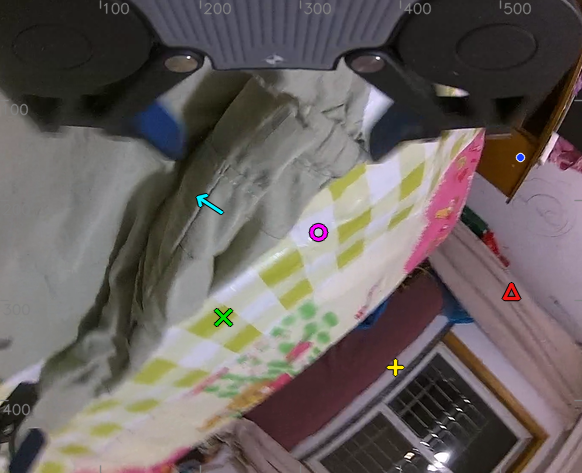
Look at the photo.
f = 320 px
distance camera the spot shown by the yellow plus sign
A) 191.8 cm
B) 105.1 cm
A
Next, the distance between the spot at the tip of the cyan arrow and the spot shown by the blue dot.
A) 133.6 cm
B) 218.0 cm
A
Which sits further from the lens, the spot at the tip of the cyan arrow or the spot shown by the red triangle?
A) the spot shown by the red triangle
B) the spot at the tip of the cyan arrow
A
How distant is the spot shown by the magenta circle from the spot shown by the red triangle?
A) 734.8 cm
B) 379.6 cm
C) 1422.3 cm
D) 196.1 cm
D
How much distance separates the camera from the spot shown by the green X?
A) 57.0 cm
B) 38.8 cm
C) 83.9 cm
B
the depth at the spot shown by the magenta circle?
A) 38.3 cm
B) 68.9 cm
A
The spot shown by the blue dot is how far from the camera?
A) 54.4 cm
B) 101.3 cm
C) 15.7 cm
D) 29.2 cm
B
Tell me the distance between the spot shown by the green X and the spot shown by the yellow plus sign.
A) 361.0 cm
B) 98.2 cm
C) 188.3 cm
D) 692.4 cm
C
